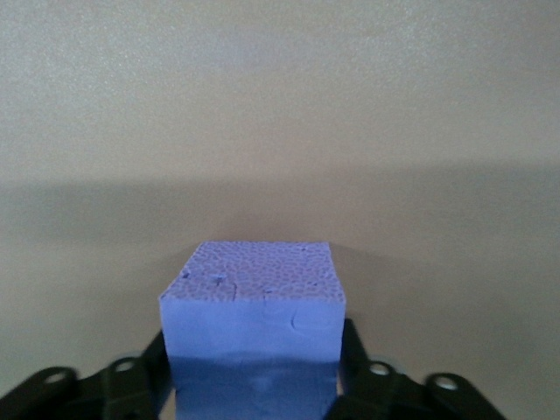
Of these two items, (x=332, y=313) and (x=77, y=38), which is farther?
(x=77, y=38)

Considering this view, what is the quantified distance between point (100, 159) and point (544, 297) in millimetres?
216

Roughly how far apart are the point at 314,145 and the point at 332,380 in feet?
0.301

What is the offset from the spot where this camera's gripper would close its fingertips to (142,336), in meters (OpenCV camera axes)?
(-0.062, 0.001, 0.009)

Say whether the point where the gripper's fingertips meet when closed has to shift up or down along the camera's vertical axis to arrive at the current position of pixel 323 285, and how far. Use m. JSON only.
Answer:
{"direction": "up", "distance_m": 0.037}

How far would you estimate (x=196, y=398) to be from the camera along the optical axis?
12.0 centimetres

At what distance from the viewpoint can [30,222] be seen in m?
0.159

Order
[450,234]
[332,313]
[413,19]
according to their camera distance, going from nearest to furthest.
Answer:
[332,313] < [413,19] < [450,234]

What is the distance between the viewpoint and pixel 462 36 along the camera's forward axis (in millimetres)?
133

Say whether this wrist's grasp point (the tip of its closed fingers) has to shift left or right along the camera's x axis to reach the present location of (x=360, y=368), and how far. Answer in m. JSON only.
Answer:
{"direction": "right", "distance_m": 0.037}

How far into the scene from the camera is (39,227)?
16.0 cm

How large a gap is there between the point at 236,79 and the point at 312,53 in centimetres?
3.3

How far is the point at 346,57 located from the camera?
5.36 inches

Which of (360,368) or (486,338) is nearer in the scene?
(360,368)

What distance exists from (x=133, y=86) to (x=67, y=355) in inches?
5.65

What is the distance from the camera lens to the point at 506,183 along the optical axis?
147 millimetres

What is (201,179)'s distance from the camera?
0.150 metres

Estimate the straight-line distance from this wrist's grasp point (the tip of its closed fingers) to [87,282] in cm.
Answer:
9.1

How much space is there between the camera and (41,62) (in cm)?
14.1

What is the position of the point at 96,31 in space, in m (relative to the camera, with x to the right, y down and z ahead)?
(-0.076, -0.074, 0.137)

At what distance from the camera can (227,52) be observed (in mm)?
137

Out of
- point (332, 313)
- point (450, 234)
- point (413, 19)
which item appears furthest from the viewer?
point (450, 234)

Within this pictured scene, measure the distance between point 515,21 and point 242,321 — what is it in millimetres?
152

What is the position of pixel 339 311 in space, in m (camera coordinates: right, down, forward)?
(0.019, 0.032, 0.110)

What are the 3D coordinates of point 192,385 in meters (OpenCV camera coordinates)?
(-0.032, 0.060, 0.118)

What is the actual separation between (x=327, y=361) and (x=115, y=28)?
0.499ft
